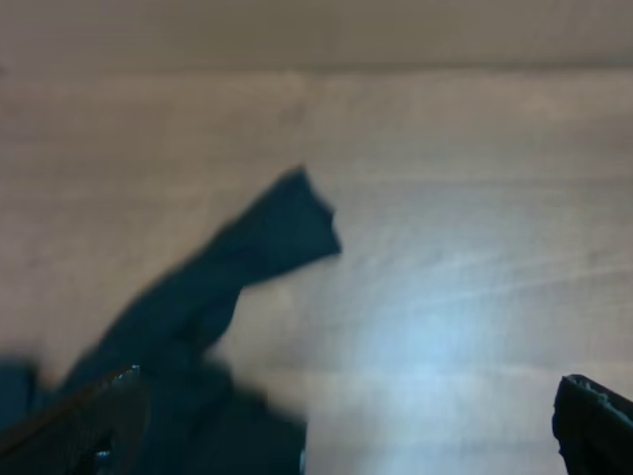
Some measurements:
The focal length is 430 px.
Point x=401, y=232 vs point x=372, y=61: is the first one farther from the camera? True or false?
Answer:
false
